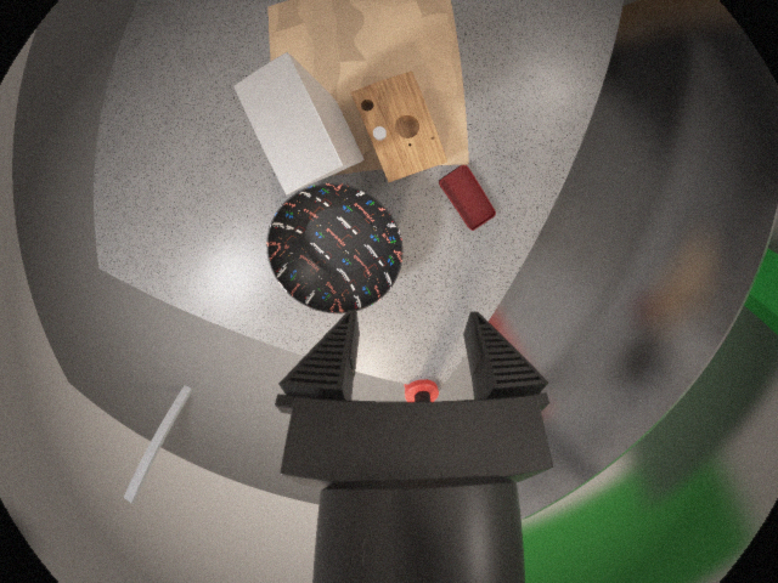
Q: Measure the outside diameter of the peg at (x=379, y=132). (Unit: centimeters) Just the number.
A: 1.9
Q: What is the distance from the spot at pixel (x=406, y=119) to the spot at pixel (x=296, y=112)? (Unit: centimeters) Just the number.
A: 25.7
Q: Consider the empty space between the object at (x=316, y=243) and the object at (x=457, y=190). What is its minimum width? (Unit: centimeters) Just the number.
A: 10.9
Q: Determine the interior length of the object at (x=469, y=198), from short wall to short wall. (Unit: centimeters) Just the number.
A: 11.0
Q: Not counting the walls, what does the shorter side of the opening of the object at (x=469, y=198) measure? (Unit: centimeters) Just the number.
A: 5.7
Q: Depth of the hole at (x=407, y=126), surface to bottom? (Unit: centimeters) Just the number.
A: 1.7
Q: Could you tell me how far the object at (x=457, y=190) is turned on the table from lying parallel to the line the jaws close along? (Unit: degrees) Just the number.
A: 52
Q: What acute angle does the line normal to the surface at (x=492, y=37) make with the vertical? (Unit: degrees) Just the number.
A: 0
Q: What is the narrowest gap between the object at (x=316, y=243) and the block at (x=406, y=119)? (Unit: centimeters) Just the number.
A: 3.7
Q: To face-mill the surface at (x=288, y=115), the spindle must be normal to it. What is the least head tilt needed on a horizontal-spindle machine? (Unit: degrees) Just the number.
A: 90
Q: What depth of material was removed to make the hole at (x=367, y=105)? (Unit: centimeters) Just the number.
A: 3.1
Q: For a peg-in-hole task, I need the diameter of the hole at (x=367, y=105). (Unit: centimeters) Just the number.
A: 2.0
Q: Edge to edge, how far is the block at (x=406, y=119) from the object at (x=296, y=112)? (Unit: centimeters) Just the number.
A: 2.5
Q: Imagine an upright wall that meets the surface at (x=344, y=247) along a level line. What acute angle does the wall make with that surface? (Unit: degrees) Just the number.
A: 90
